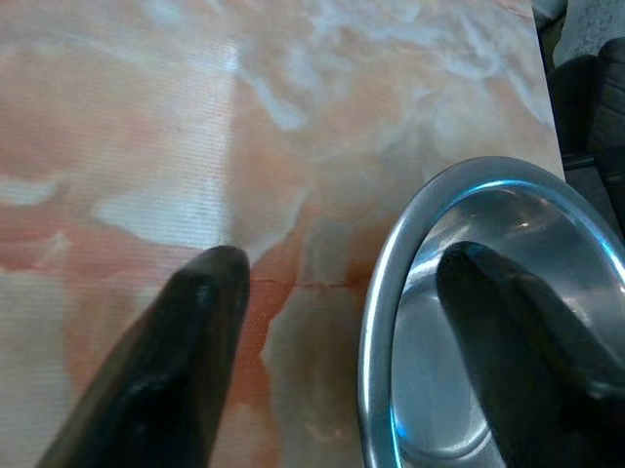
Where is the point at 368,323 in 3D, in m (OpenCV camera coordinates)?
(0.012, 0.021, 0.090)

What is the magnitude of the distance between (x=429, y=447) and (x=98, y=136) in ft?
0.459

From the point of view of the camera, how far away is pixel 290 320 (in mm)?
118

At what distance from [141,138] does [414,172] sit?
0.328 feet

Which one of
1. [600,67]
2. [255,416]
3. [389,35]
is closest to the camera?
[255,416]

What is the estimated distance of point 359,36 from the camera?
168mm

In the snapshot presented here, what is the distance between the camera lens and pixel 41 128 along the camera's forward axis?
103 mm

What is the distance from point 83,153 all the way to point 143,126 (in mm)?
18

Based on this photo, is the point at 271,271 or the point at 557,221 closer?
the point at 271,271

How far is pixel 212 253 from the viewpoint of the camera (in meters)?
0.107

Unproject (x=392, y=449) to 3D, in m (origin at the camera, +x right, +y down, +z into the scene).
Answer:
(0.016, 0.045, 0.082)

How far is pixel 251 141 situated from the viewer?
0.428 ft

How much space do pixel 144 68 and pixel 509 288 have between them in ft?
0.384

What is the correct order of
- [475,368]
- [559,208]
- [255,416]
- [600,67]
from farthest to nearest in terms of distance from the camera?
[600,67]
[559,208]
[255,416]
[475,368]

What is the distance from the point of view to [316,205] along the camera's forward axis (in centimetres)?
13.4

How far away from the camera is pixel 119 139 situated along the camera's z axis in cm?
11.1

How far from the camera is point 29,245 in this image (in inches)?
3.72

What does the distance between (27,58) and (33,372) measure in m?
0.082

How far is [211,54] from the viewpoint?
13.3 centimetres

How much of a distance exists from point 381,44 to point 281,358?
138mm

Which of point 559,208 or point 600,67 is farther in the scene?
point 600,67

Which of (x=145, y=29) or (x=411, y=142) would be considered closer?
(x=145, y=29)

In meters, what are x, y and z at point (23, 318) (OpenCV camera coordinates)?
(-0.065, 0.020, 0.090)
